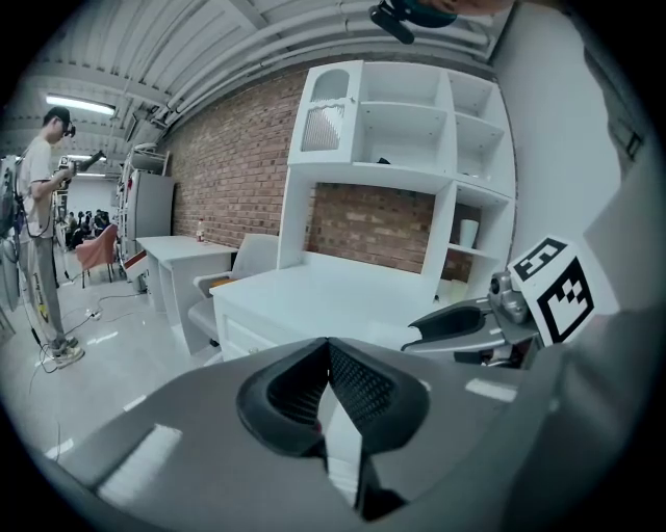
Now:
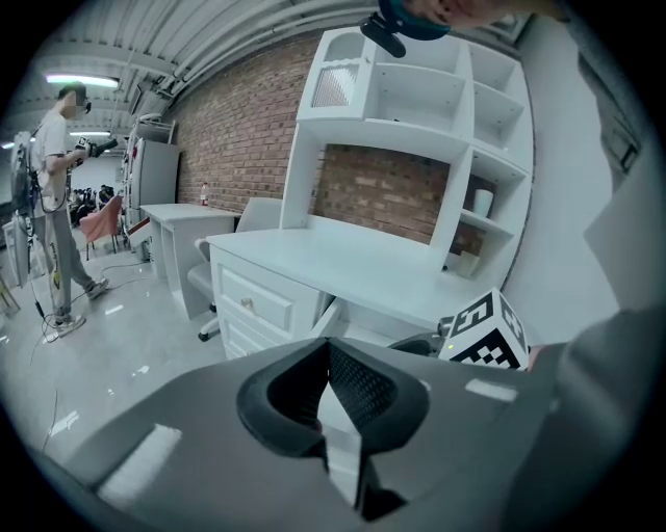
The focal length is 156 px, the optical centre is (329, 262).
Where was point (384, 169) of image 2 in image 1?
[373, 204]
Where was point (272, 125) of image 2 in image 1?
[263, 162]
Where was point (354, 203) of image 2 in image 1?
[346, 237]
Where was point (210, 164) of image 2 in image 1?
[205, 198]
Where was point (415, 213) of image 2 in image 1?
[405, 244]
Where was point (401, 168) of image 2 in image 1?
[389, 202]
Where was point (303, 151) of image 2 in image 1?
[295, 193]
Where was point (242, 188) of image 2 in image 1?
[238, 224]
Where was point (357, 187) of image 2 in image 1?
[348, 223]
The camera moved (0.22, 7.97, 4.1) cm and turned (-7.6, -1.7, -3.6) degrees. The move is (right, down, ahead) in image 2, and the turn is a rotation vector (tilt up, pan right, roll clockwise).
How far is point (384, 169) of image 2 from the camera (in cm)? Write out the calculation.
Match in image 1: (373, 204)
Lens distortion: too large to triangulate
Depth by eye ~ 76.4 cm
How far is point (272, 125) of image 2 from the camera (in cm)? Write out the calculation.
Match in image 1: (263, 162)
Lens distortion: too large to triangulate
Depth by eye ~ 90.6 cm
